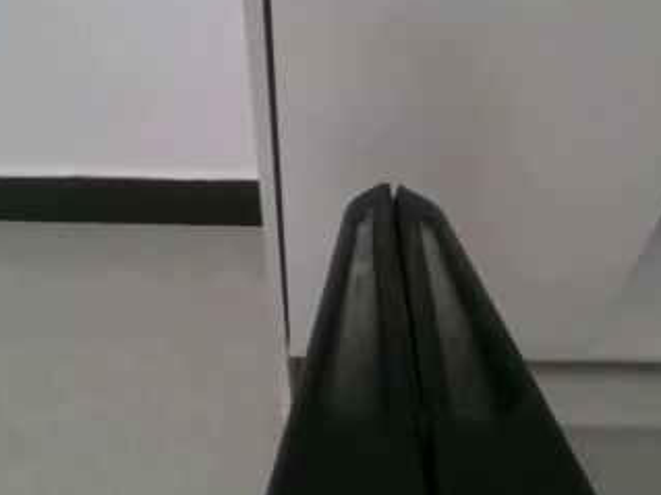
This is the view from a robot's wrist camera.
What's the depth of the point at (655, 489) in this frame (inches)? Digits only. 23.1
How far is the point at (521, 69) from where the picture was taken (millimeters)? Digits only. 309
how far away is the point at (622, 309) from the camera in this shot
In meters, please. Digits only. 0.532
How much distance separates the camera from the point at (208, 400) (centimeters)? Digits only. 62.5
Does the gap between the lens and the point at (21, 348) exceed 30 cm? yes
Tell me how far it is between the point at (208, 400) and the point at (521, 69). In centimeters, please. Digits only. 43.6
